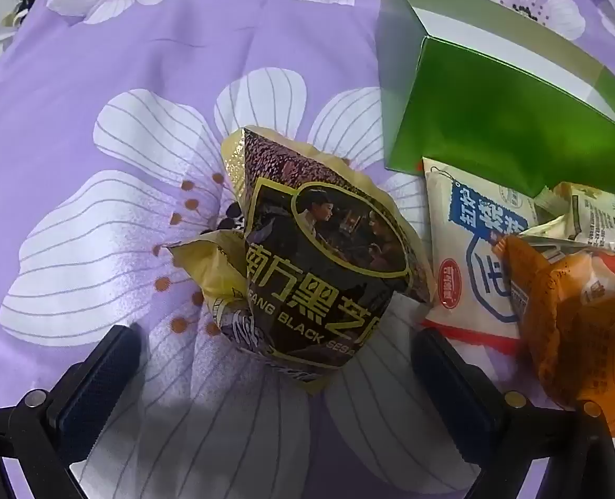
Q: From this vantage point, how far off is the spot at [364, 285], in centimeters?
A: about 8.9 centimeters
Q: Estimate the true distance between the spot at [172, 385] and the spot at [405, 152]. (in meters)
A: about 0.149 meters
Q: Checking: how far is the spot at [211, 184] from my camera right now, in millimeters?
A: about 141 millimeters
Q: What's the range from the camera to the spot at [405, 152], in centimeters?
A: about 15.6 centimeters
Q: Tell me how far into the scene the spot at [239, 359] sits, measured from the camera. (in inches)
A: about 4.2 inches
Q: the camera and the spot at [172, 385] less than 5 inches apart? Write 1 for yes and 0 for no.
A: 1
